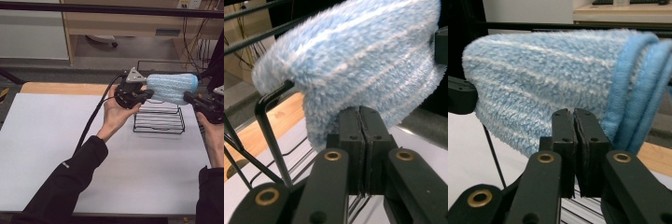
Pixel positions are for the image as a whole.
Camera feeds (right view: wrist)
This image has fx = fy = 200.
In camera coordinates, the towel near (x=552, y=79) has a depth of 13.4 cm.
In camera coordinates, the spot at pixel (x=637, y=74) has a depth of 11.9 cm.
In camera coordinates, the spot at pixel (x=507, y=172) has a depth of 40.0 cm.
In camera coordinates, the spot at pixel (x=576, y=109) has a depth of 10.9 cm.
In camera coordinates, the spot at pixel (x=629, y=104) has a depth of 12.3 cm.
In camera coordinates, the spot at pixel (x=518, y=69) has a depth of 14.3 cm.
